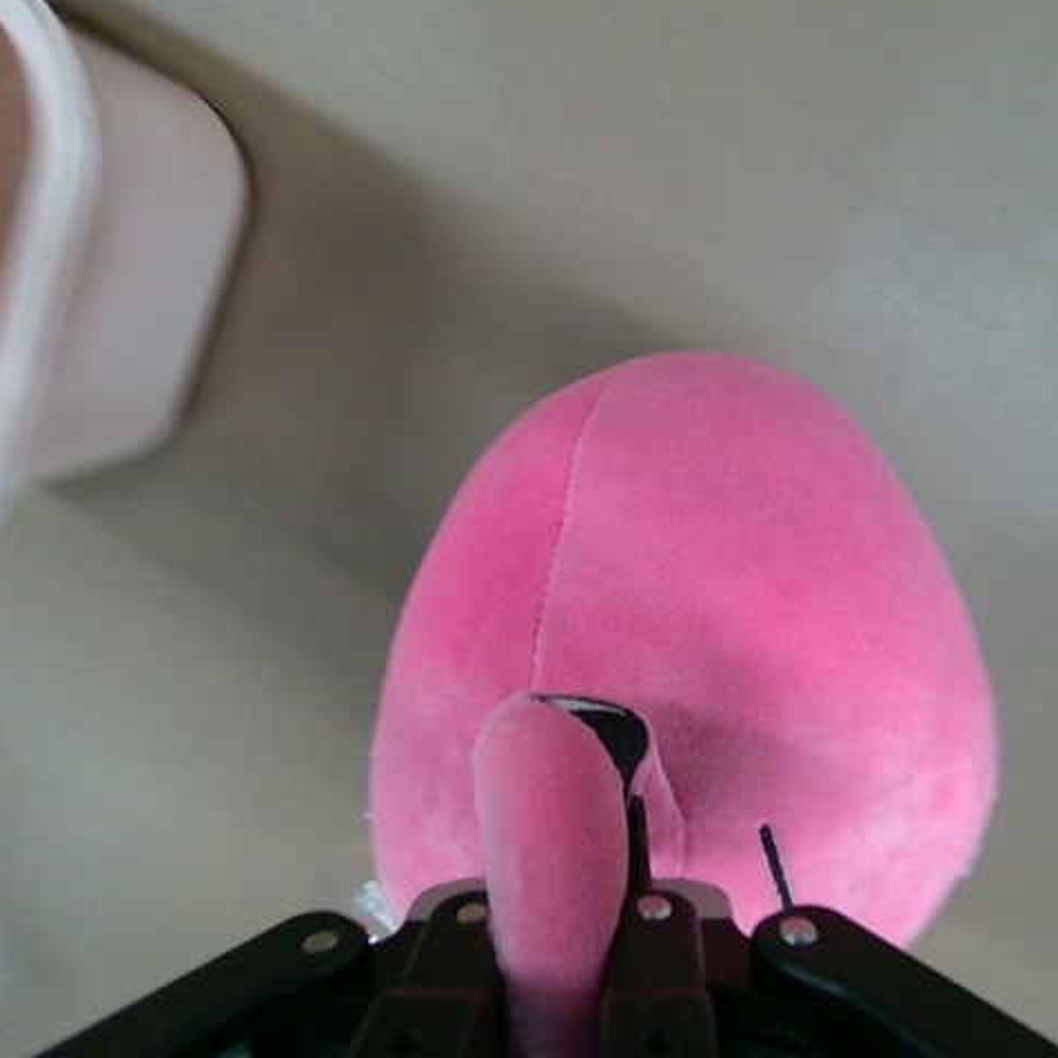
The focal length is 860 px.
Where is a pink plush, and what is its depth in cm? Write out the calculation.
Position in the image: (686, 546)
Edges: (371, 785), (953, 589)
Apparent span = √((953 - 371)² + (785 - 589)²) = 614 px
Actual span ≈ 13.3 cm
Depth = focal length · actual span / apparent span = 860 · 13.3 / 614 = 18.6 cm
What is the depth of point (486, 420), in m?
0.433
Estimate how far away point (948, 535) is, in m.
0.400
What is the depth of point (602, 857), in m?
0.114
